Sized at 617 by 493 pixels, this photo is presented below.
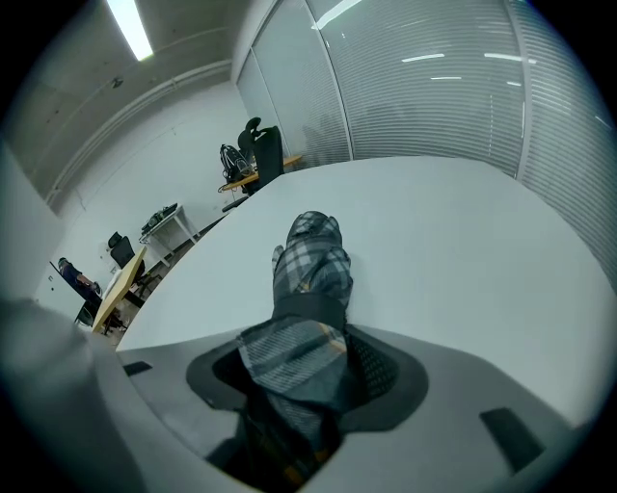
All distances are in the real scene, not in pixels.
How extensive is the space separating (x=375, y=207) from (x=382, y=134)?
828mm

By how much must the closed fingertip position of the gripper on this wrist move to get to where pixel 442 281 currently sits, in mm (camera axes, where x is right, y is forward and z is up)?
(142, 9, 20)

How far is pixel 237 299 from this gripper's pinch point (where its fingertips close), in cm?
11.0

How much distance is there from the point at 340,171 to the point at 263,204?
0.931 ft

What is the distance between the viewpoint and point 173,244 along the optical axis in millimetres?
2061

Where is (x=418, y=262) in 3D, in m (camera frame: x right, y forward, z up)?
(0.124, 0.141, -0.015)

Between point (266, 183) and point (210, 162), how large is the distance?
190.3 cm

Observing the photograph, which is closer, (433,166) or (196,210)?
(433,166)

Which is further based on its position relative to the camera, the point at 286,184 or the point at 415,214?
the point at 286,184

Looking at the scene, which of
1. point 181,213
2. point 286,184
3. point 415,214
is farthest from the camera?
point 181,213

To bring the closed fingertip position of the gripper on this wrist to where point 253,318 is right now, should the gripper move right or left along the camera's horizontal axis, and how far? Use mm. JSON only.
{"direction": "left", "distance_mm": 55}

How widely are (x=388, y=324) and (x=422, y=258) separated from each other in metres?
0.089

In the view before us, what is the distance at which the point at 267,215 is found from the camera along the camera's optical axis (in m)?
0.352

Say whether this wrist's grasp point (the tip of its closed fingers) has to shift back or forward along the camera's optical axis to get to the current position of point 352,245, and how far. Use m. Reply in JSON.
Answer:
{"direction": "forward", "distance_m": 0.086}

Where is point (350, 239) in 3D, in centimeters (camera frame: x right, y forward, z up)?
(5.9, 20.1, 1.3)

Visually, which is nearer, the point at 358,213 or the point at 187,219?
the point at 358,213

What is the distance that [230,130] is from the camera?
177.8 cm

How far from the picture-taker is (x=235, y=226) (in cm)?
36.0

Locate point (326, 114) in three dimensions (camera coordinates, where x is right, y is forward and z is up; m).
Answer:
(0.136, 0.883, 1.041)

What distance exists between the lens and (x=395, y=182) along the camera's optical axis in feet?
0.995

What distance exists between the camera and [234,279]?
8.10 inches

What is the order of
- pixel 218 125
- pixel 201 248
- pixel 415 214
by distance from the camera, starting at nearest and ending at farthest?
pixel 415 214
pixel 201 248
pixel 218 125

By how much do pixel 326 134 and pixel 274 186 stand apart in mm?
885

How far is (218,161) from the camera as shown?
76.05 inches

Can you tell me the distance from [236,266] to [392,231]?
0.815ft

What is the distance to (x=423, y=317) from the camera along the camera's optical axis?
3.94 inches

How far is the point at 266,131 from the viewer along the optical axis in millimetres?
656
